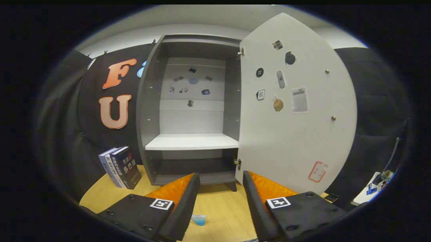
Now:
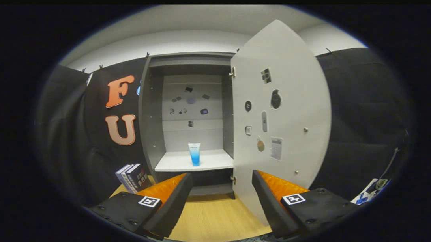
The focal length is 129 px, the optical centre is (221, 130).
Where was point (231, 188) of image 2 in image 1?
[234, 175]
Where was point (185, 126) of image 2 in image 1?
[184, 105]
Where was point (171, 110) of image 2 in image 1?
[171, 89]
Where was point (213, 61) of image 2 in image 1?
[222, 42]
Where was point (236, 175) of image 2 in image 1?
[241, 158]
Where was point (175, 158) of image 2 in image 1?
[169, 138]
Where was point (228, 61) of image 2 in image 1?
[237, 43]
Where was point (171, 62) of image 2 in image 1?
[180, 38]
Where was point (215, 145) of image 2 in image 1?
[215, 128]
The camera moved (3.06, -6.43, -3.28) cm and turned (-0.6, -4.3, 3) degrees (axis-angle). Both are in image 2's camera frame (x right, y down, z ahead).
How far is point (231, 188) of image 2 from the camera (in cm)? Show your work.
Match in image 1: (234, 175)
Lens distortion: too large to triangulate
Depth by eye ≈ 36.1 cm
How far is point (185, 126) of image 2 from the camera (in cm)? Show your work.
Match in image 1: (184, 105)
Lens distortion: too large to triangulate
Depth by eye ≈ 40.2 cm
